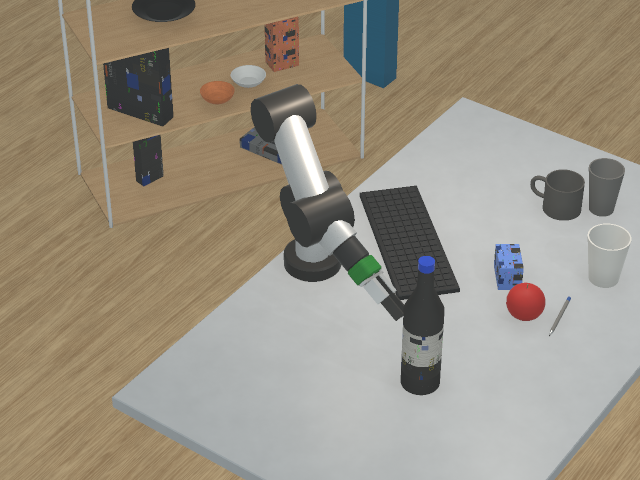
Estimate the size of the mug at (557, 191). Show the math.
Real size ≈ 11.1 cm
Opposite edges: (557, 170), (557, 219)
Apparent size = 219 - 170 = 49 px
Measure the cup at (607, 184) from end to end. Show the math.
Real size ≈ 12.3 cm
Opposite edges: (607, 158), (607, 215)
Apparent size = 215 - 158 = 57 px
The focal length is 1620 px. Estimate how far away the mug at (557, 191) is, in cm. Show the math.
Distance = focal length × real size / apparent size = 1620 × 11.1 / 49 = 367.0 cm
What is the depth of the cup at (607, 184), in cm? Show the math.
Distance = focal length × real size / apparent size = 1620 × 12.3 / 57 = 349.6 cm
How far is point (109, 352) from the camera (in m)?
4.53
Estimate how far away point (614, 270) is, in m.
3.30
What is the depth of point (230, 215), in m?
5.01
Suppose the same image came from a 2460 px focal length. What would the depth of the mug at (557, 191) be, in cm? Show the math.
Distance = focal length × real size / apparent size = 2460 × 11.1 / 49 = 557.3 cm
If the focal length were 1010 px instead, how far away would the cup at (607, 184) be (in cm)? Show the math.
Distance = focal length × real size / apparent size = 1010 × 12.3 / 57 = 217.9 cm
